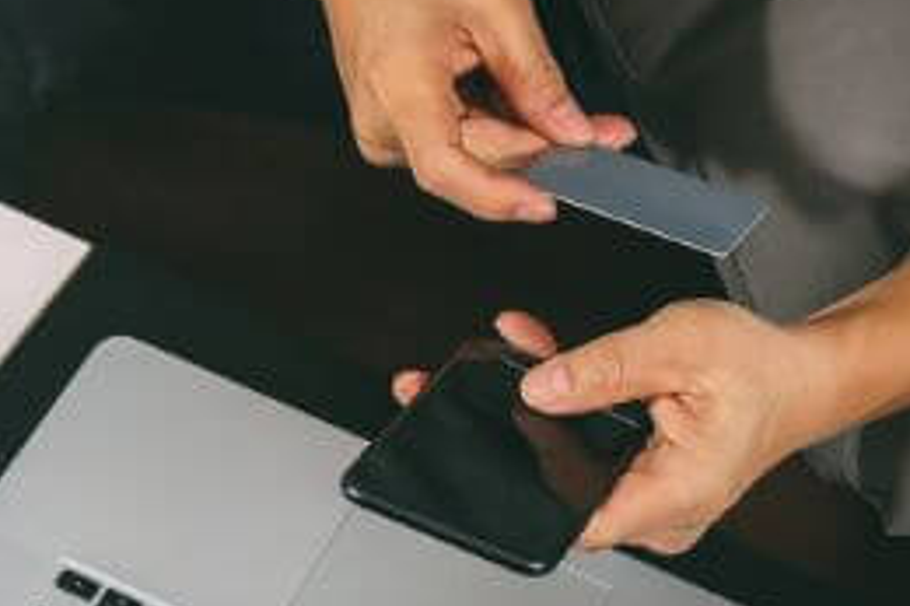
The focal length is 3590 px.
- Estimate how far from the lens the smartphone is. Tell me briefly.
- About 129 centimetres from the camera.
- Tell me how far into the scene the spot at pixel (61, 22) sits, measured from the camera. Tell me briefly.
- The spot at pixel (61, 22) sits about 159 centimetres away.
- what is distance between the smartphone located at (495, 464) and the spot at pixel (383, 239)
Tell me briefly.
- I'd say 58 centimetres.
- Would you say the spot at pixel (596, 544) lies more than 52 centimetres from where the camera is?
- yes
- At what distance from the camera does the spot at pixel (477, 551) appear? Tell me briefly.
- Around 128 centimetres.
- the depth at the spot at pixel (383, 239)? Tell me briefly.
- 187 centimetres from the camera.
